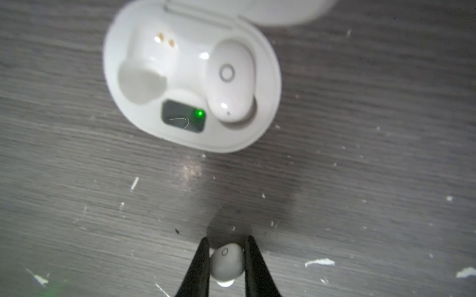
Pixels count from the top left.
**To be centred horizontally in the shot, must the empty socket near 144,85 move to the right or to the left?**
Right

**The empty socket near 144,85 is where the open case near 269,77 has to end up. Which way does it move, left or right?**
Left

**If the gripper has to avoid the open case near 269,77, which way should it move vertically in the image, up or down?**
Down

